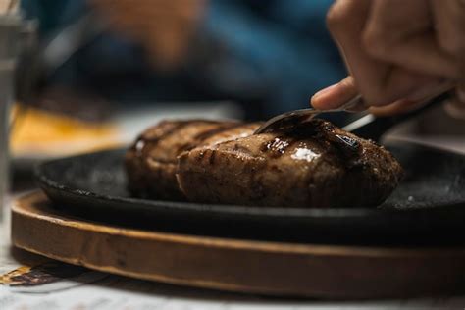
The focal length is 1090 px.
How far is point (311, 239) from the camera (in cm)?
46.0
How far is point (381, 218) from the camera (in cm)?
45.2
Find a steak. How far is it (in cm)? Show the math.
Pixel: (291, 170)
Opposite edges: (146, 172), (401, 170)
Size in the image = sqrt((401 - 146)^2 + (172 - 170)^2) = 255 px
Actual size ≈ 11.9 cm
Distance from the camera = focal length * actual size / size in the image = 1090 * 11.9 / 255 = 50.9 cm
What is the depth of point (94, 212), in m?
0.510
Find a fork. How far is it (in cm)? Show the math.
Pixel: (345, 107)
Opposite edges: (253, 132), (453, 85)
Size in the image = sqrt((453 - 253)^2 + (132 - 85)^2) = 205 px
Actual size ≈ 10.2 cm
Distance from the camera = focal length * actual size / size in the image = 1090 * 10.2 / 205 = 54.2 cm
